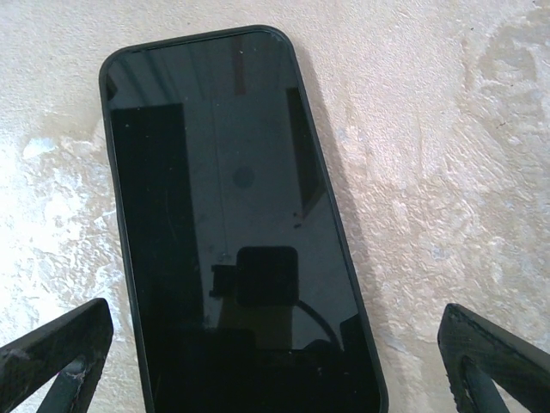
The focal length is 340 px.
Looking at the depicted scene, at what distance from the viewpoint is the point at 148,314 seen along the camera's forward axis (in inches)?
4.41

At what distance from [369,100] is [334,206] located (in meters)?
0.049

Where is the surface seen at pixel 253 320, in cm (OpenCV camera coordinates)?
(-0.7, 3.9, 11.2)

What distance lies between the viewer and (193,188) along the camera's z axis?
4.70 inches

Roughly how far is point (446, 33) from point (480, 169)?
6.1 centimetres

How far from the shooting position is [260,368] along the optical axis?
0.110 meters

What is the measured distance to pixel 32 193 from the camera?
12.3 centimetres

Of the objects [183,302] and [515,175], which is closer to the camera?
[183,302]

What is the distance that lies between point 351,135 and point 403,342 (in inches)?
3.13

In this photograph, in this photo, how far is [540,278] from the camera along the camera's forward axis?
0.422 feet

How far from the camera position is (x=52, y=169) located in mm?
125

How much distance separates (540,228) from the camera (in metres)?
0.132

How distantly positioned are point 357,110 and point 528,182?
7.5cm

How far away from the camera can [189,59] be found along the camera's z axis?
5.03 inches

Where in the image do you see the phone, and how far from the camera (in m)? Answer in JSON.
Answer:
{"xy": [241, 215], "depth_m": 0.119}

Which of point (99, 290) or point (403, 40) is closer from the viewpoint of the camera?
point (99, 290)

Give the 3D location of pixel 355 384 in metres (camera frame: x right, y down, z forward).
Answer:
(0.027, 0.059, 0.110)
